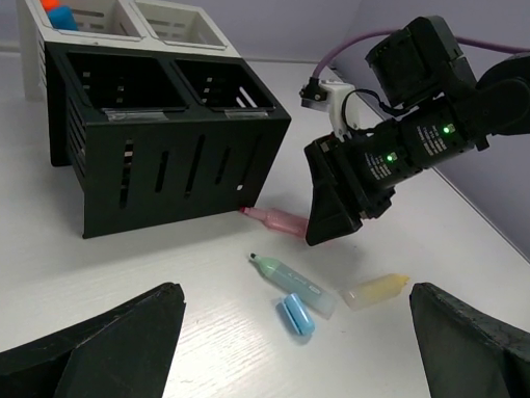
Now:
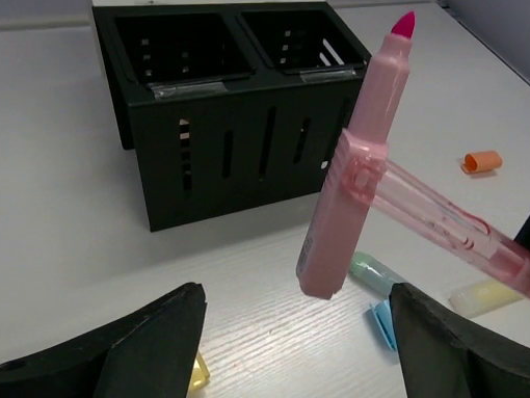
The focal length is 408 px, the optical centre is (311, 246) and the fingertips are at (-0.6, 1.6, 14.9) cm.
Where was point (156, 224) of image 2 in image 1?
[89, 232]
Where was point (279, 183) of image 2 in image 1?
[200, 201]
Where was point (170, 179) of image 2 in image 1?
[110, 191]
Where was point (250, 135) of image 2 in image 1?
[182, 157]
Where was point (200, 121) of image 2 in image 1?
[143, 142]
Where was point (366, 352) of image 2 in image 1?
[278, 336]
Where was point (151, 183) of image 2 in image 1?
[92, 193]
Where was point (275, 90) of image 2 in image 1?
[206, 123]
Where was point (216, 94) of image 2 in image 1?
[159, 121]
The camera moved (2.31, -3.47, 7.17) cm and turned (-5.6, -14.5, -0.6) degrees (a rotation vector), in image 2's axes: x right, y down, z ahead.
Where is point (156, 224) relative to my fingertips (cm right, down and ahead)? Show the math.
In image 1: (89, 232)
Lens distortion: small
With the camera's turn undone = (89, 232) rotated by (5.6, 14.5, 0.6) degrees = (208, 193)
Disparity in x = 208 - 156 = 52 px
Pixels from centre = 208 - 311 = -103 px
Depth = (focal length * move right - pixels from centre * move ahead) / disparity = (408 * 2.31 - (-103) * 7.17) / 52 = (942.48 - (-738.51)) / 52 = 1680.99 / 52 = 32.3 cm
Right of the camera = (x - centre x) * depth / focal length = (156 - 311) * 32.3 / 408 = -12.3 cm
Down from the camera = (y - centre y) * depth / focal length = (224 - 246) * 32.3 / 408 = -1.7 cm
From the fingertips = (right, down, depth) - fingertips = (-12.3, -1.7, 32.3) - (-0.6, 1.6, 14.9) = (-11.7, -3.3, 17.4) cm
Would the fingertips close on that exact spot? no
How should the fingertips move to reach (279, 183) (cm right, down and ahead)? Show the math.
In image 1: (200, 201)
Lens distortion: small
With the camera's turn undone = (200, 201) rotated by (5.6, 14.5, 0.6) degrees = (306, 162)
Disparity in x = 306 - 279 = 27 px
Pixels from centre = 306 - 311 = -5 px
Depth = (focal length * move right - pixels from centre * move ahead) / disparity = (408 * 2.31 - (-5) * 7.17) / 27 = (942.48 - (-35.85)) / 27 = 978.33 / 27 = 36.2 cm
Right of the camera = (x - centre x) * depth / focal length = (279 - 311) * 36.2 / 408 = -2.8 cm
Down from the camera = (y - centre y) * depth / focal length = (183 - 246) * 36.2 / 408 = -5.6 cm
From the fingertips = (right, down, depth) - fingertips = (-2.8, -5.6, 36.2) - (-0.6, 1.6, 14.9) = (-2.2, -7.2, 21.3) cm
Would the fingertips close on that exact spot? no
